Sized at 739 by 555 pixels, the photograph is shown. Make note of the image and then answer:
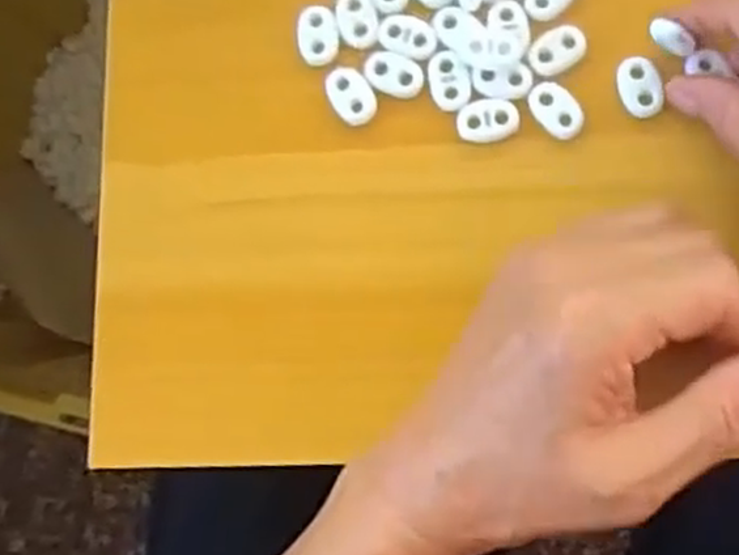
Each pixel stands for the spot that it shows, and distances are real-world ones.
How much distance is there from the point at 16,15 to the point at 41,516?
17.80 inches

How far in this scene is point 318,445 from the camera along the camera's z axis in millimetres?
366

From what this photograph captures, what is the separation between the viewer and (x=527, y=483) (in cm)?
26.6

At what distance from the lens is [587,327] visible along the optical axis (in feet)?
0.835

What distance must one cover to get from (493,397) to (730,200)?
0.125 m

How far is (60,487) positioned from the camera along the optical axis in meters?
0.914

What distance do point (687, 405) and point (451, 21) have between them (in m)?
0.166

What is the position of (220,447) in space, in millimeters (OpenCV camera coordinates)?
(-55, 63, 366)

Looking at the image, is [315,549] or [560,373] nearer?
[560,373]

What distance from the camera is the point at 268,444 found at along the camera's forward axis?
366mm

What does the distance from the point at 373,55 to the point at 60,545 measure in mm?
713

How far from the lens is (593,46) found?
13.01 inches

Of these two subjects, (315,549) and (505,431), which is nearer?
(505,431)

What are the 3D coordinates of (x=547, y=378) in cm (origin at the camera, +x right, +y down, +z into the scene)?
(5.0, 2.8, 26.1)

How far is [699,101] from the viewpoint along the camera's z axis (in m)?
0.307

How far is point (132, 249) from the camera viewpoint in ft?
1.163

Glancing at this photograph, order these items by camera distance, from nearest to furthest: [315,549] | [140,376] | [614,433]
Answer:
[614,433]
[315,549]
[140,376]

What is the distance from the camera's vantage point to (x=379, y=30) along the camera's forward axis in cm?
34.1

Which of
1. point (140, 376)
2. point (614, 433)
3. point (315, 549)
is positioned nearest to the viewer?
point (614, 433)

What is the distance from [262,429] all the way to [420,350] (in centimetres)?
6.7

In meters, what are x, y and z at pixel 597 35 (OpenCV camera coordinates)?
(0.084, -0.089, 0.330)

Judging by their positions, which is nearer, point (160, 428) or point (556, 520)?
point (556, 520)

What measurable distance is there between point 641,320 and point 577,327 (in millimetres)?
19
